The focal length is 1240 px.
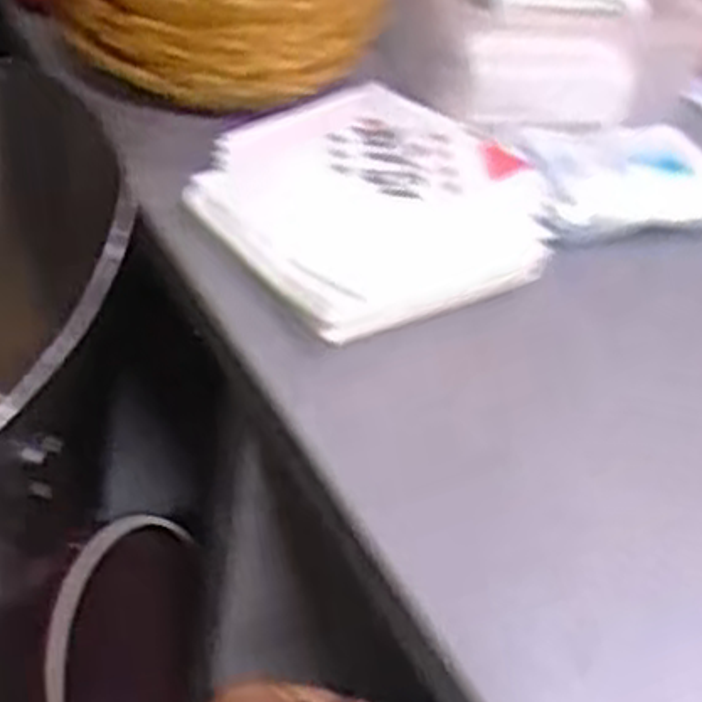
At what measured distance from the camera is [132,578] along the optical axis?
2.400 feet

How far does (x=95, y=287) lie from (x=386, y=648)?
0.226m

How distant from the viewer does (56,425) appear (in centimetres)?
57.6

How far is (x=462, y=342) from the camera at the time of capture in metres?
0.583

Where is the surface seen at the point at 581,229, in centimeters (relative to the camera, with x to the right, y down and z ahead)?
(11.7, -6.1, 65.1)

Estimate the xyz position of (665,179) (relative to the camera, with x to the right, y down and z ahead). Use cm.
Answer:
(16.5, -9.0, 68.2)

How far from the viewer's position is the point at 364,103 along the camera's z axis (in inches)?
28.97

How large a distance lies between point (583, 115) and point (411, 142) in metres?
0.119

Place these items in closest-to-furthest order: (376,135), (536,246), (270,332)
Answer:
(270,332), (536,246), (376,135)

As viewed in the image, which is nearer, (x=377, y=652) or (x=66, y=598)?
(x=377, y=652)

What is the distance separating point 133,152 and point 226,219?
7.0cm

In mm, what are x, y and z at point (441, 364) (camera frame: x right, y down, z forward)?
(41, 6, 575)

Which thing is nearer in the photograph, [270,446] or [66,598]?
[270,446]

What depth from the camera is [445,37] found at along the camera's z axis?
74.6 cm

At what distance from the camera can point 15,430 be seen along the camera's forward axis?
569mm

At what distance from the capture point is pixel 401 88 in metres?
0.763

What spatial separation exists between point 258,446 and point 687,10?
1.153 ft

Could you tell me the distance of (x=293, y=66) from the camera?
0.698m

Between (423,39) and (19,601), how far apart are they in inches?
15.63

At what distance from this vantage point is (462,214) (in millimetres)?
654

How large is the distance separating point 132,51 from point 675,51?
1.002ft

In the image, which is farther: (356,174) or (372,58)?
(372,58)

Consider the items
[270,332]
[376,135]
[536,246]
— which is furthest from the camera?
[376,135]
